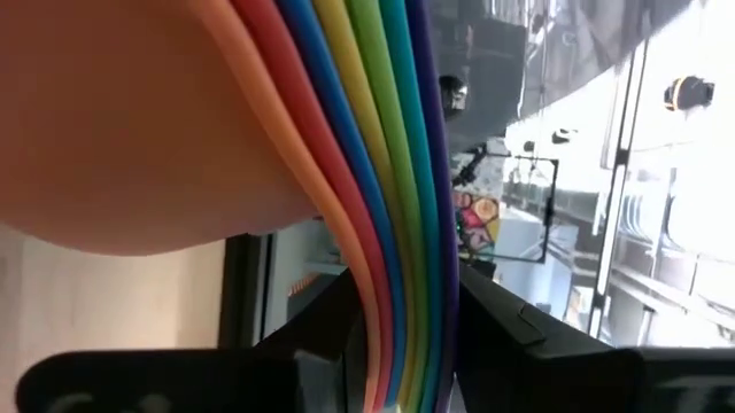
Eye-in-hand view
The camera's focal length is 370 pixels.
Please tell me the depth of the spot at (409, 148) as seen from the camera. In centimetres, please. ~7.1 centimetres.
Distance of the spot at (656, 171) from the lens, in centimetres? ~238.4 centimetres.
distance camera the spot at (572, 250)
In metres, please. ~2.542 metres.
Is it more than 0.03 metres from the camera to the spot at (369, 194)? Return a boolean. True
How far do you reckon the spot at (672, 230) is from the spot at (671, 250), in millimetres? ~144 millimetres.
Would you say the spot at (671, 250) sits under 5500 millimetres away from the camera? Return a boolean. True
